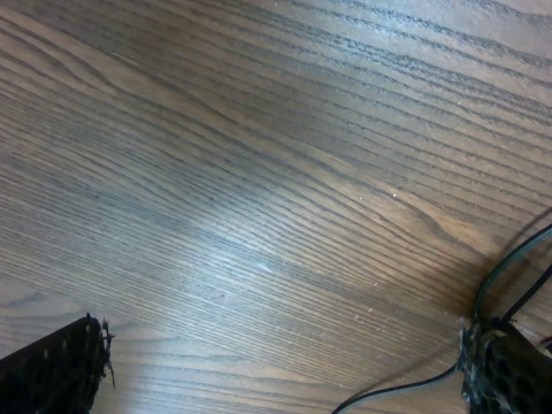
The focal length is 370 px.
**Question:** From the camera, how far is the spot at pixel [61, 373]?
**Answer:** ~0.080 m.

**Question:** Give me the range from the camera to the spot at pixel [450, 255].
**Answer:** ~0.231 m.

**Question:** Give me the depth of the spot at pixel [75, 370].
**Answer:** ~0.085 m.

